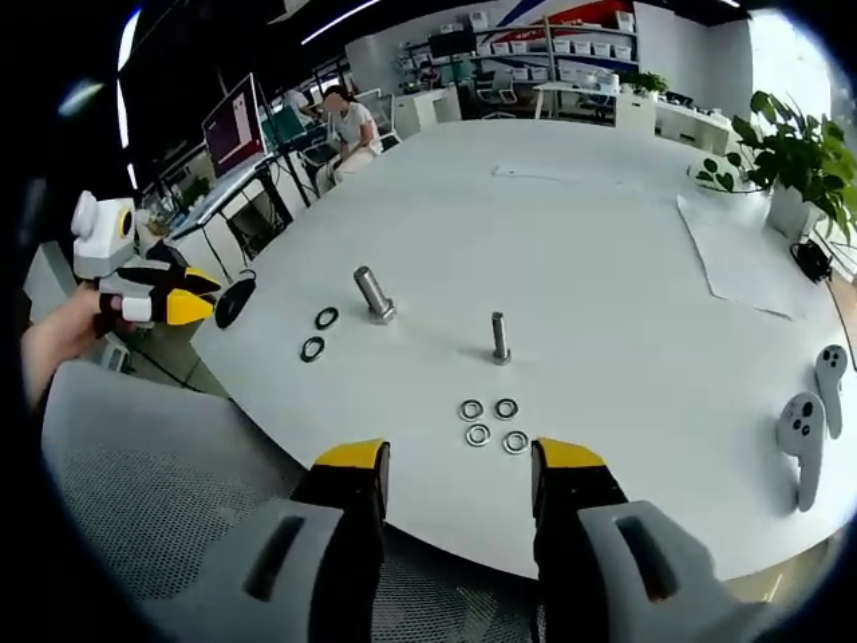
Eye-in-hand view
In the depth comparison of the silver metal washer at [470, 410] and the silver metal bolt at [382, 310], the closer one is the silver metal washer.
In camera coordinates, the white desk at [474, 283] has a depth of 0.326 m.
